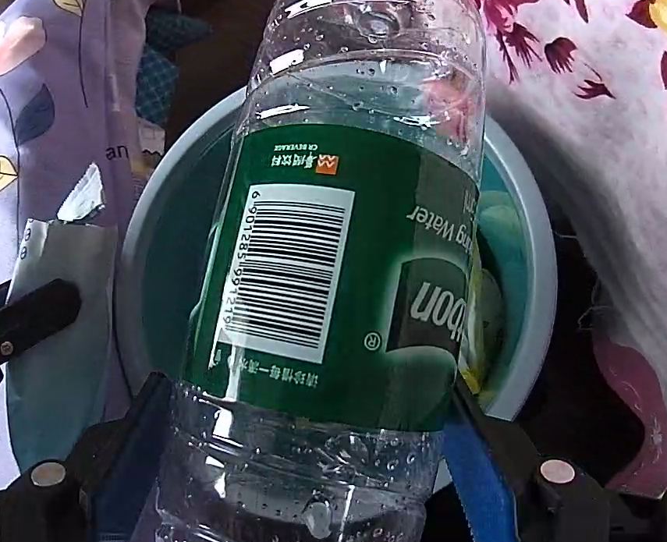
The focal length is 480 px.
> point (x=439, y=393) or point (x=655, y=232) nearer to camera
point (x=439, y=393)
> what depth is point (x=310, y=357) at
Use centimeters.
8.1
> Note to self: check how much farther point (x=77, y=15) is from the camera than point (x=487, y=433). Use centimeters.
23.5
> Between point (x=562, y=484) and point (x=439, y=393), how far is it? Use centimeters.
3.1
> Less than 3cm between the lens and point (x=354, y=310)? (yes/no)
No.
